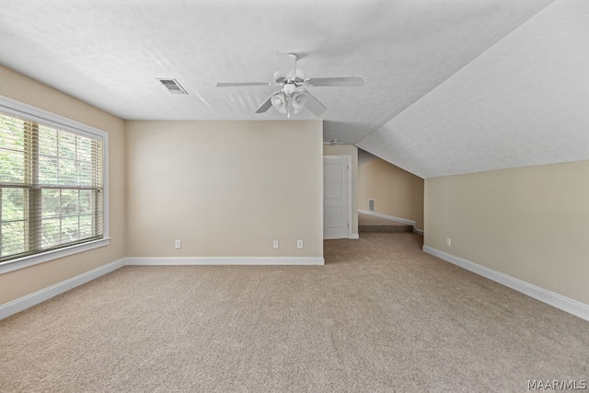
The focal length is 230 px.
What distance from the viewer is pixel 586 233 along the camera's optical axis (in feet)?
7.43

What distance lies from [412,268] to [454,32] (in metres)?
3.16

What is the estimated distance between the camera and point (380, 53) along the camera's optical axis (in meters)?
2.02

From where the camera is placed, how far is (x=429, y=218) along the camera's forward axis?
15.3 ft

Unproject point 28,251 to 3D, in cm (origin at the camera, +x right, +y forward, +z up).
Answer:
(-289, 251, -60)

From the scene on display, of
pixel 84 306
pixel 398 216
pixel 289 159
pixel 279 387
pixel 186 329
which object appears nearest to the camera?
pixel 279 387

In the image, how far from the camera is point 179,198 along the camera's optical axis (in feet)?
12.8

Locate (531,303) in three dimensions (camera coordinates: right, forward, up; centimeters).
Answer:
(260, 254, -117)

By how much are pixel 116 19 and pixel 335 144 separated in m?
4.87

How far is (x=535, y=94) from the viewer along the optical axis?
2012mm

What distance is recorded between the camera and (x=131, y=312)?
2.38 metres

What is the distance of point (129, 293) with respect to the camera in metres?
2.83

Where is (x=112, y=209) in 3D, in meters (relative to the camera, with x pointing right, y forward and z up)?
(-2.86, 3.64, -0.20)

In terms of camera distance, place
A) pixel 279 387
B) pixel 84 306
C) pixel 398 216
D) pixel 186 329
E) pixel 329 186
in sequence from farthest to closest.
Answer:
pixel 398 216 > pixel 329 186 > pixel 84 306 > pixel 186 329 > pixel 279 387

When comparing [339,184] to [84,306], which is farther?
[339,184]

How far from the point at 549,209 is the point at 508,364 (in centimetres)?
191

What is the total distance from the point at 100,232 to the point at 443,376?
4.39 metres

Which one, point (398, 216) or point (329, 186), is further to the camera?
point (398, 216)

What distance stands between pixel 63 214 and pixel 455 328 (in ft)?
14.9

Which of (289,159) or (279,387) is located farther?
(289,159)

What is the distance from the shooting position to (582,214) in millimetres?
2305

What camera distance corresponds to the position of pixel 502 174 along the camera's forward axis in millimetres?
3145

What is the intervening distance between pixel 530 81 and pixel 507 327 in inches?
85.1
